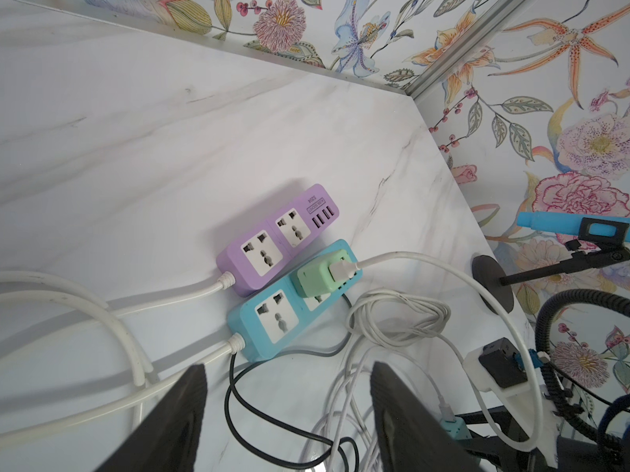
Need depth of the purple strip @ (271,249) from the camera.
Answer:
~10.1 inches
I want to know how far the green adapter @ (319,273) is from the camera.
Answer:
~9.0 inches
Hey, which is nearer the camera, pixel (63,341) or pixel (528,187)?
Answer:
pixel (63,341)
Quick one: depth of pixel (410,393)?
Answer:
~3.2 inches
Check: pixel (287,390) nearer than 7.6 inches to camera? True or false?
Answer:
false
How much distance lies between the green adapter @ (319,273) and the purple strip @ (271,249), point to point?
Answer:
~2.2 inches
